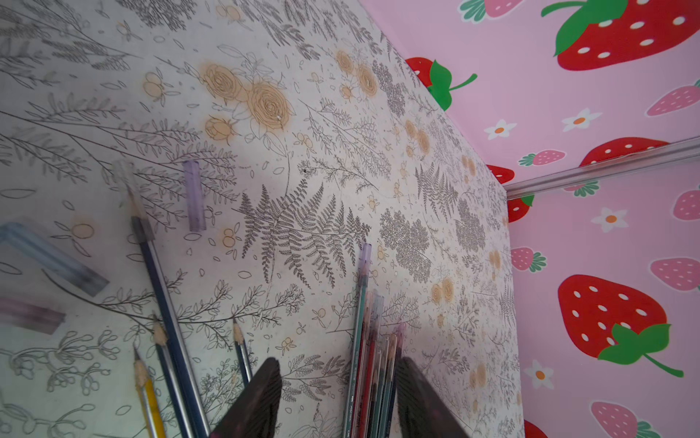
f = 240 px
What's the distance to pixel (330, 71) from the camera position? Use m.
~0.28 m

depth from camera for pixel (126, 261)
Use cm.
~14 cm

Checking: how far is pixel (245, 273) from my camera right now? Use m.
~0.19 m

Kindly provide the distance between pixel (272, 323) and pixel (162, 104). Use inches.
~7 in

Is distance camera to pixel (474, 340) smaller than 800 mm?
Yes

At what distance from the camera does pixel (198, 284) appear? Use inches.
~6 in

